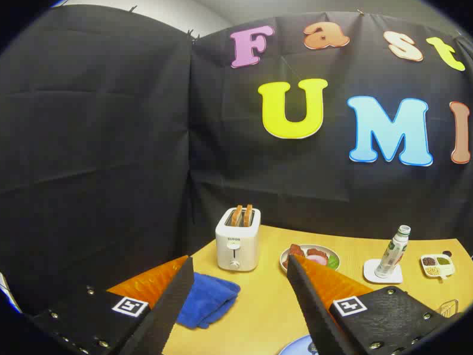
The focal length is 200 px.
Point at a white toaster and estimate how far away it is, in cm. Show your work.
Location: (237, 248)
Endpoints: (216, 239), (257, 239)
Apparent size = 257 - 216 = 41 px
True size ≈ 11.3 cm
Distance from the camera = focal length · true size / apparent size = 200 · 11.3 / 41 = 55.1 cm
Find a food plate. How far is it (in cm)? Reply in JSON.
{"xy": [328, 251], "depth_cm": 59.1}
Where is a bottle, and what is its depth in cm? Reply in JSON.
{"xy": [397, 245], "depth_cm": 40.4}
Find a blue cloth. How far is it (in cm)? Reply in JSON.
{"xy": [211, 297], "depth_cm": 32.9}
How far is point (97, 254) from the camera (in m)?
0.688
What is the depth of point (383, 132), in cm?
59.8
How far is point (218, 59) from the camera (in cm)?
97.9
